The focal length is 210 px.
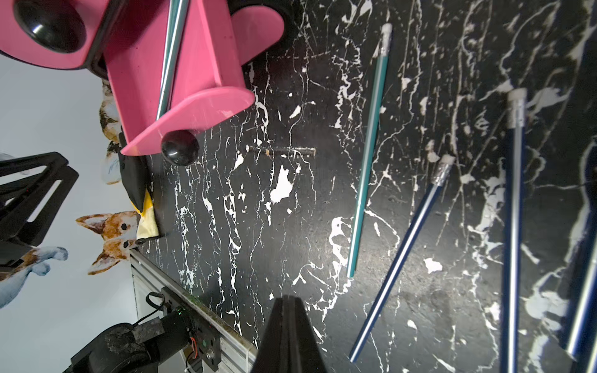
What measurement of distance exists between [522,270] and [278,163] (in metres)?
0.198

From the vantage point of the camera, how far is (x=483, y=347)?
0.462 ft

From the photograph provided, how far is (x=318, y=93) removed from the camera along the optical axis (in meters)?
0.190

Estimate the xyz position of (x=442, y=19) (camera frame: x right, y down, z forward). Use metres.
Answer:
(0.098, -0.101, 0.133)

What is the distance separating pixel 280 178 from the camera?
22.9cm

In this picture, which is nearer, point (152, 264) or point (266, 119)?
point (266, 119)

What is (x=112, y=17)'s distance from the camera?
168 millimetres

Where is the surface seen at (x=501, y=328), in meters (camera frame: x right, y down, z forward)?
(0.136, 0.083, 0.134)

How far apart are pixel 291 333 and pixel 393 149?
0.139 metres

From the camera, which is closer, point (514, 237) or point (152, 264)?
point (514, 237)

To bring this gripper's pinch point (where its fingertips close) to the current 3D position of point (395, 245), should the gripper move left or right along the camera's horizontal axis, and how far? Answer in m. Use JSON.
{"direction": "right", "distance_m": 0.083}

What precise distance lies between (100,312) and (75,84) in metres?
0.529

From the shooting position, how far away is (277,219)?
0.240m

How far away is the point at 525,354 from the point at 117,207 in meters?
0.741

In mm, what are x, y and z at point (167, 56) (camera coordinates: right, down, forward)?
(-106, -108, 181)

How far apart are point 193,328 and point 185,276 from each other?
85mm

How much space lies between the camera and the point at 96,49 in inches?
7.22

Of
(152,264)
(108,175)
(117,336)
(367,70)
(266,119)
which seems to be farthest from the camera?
(108,175)

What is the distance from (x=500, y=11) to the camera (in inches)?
4.65

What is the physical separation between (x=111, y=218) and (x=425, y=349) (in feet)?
2.266

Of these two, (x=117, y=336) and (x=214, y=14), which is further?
(x=117, y=336)

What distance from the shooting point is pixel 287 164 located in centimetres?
22.1

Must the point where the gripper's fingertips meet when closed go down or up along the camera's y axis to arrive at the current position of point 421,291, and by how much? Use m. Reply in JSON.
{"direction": "down", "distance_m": 0.022}

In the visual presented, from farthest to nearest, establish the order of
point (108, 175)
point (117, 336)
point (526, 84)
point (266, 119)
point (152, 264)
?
point (108, 175) → point (152, 264) → point (117, 336) → point (266, 119) → point (526, 84)

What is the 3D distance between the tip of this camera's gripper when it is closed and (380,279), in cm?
11.4

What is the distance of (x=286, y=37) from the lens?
0.203m

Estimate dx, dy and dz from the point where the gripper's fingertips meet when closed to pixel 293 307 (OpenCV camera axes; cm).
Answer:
(0.1, -0.7, -1.2)
